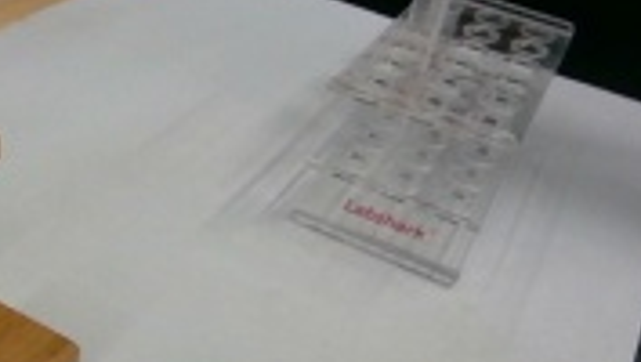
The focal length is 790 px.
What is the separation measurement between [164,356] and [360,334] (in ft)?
0.266

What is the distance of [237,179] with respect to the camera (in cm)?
39.2

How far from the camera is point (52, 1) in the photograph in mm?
565

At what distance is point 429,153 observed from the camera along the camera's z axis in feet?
1.116

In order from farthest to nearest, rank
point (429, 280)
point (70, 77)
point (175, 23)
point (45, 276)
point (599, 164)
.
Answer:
1. point (175, 23)
2. point (599, 164)
3. point (70, 77)
4. point (429, 280)
5. point (45, 276)

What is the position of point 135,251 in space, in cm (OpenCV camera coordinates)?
(-7.9, 3.0, 32.6)

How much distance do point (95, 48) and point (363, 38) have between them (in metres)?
0.192

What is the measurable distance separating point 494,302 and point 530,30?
0.507 ft

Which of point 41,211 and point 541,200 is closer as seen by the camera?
point 41,211

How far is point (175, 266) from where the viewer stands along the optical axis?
1.067 feet

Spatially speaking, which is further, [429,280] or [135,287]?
[429,280]

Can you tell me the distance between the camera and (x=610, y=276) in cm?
39.3

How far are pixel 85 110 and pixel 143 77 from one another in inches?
2.07

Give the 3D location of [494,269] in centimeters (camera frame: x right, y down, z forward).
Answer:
(7.7, 4.2, 37.7)

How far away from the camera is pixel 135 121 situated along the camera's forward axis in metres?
0.416

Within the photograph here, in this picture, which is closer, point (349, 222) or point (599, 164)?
point (349, 222)

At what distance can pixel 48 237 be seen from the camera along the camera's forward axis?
1.055 feet

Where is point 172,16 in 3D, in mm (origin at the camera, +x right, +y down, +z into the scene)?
(-102, -111, 539)

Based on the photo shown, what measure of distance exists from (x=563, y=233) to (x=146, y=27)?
28.3cm

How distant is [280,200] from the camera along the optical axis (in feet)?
1.261

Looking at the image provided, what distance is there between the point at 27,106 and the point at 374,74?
0.183 meters

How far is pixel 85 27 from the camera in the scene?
497mm

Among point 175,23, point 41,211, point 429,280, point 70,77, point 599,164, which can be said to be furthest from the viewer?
point 175,23
